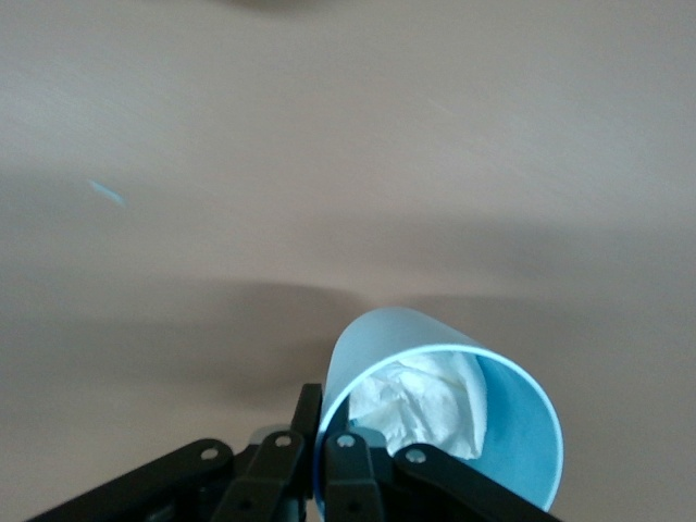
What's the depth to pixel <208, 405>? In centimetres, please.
25
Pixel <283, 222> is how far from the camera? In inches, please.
9
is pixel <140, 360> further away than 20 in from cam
no
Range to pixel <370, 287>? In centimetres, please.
24
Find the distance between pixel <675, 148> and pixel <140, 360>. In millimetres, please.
335
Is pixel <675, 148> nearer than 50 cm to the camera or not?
yes
